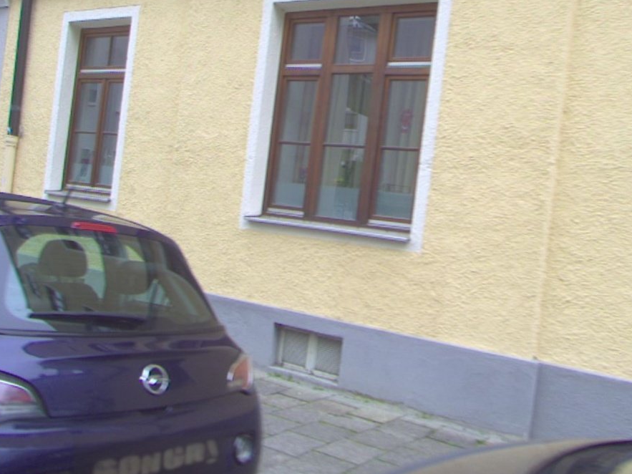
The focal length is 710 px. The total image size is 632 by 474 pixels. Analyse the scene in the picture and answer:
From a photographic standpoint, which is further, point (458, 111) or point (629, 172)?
point (458, 111)

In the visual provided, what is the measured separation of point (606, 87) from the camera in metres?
4.96

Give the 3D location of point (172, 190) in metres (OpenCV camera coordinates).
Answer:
(-1.48, -0.46, 7.58)

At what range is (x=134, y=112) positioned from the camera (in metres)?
8.03

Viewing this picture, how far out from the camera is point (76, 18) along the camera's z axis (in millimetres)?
8757

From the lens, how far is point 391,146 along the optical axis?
658 centimetres

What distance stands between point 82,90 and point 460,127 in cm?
524

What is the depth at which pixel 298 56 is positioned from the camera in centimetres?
708

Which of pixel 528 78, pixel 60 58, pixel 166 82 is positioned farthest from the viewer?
pixel 60 58

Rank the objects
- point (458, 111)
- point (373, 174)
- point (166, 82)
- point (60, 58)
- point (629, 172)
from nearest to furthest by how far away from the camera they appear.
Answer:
point (629, 172) < point (458, 111) < point (373, 174) < point (166, 82) < point (60, 58)

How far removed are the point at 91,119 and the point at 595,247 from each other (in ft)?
21.5

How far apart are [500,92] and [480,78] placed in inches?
8.6

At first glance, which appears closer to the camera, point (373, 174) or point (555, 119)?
point (555, 119)

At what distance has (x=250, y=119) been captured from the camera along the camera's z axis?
22.7ft

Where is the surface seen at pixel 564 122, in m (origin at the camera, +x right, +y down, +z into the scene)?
(1.86, -0.82, 5.12)

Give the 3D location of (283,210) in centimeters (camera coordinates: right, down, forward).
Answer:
(-30, -25, 680)

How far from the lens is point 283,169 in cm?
698

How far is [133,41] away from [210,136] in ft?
5.54

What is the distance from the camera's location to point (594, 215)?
196 inches

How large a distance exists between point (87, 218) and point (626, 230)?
5.99 meters

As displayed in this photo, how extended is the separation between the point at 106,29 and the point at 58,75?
0.82m

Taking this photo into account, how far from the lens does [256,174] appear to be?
22.5ft

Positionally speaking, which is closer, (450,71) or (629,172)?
(629,172)
